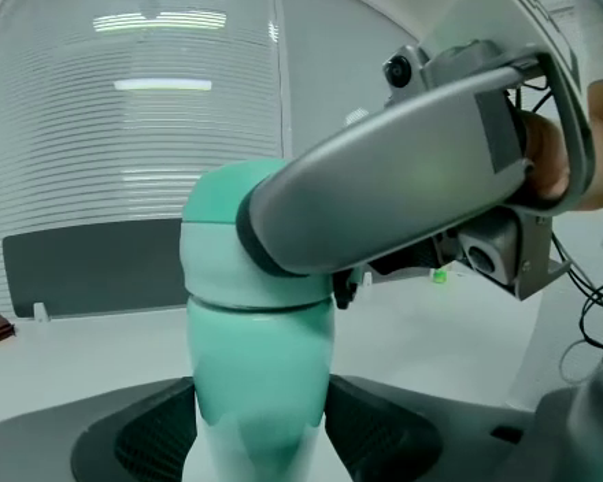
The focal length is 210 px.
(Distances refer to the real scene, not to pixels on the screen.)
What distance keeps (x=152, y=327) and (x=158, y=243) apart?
22.6 cm

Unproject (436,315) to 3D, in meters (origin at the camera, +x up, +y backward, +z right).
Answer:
(-0.199, -0.540, 0.398)

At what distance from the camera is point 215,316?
0.058 metres

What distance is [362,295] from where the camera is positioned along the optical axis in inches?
28.02

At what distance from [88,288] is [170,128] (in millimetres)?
509

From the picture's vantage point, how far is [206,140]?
0.553 metres

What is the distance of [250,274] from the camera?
58 mm

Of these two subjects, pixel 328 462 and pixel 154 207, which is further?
pixel 154 207

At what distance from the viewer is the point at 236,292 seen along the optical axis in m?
0.058

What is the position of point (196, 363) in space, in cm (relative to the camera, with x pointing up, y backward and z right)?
(-4.4, -6.0, -3.7)

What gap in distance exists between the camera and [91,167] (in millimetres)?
389

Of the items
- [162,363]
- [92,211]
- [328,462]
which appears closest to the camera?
[328,462]

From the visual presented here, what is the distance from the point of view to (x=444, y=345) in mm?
378

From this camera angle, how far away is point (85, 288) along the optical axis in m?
0.360

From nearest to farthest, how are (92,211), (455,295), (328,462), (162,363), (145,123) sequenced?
(328,462)
(162,363)
(92,211)
(145,123)
(455,295)

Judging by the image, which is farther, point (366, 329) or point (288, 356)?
point (366, 329)

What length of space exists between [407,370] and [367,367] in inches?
2.80

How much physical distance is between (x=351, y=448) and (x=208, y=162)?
0.658 meters

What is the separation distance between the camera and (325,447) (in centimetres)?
16.1

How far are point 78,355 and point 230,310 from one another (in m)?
0.460

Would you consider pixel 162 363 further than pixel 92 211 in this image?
No

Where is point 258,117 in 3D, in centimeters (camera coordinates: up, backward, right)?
(40.6, -63.0, -12.5)

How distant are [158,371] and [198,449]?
0.539 feet
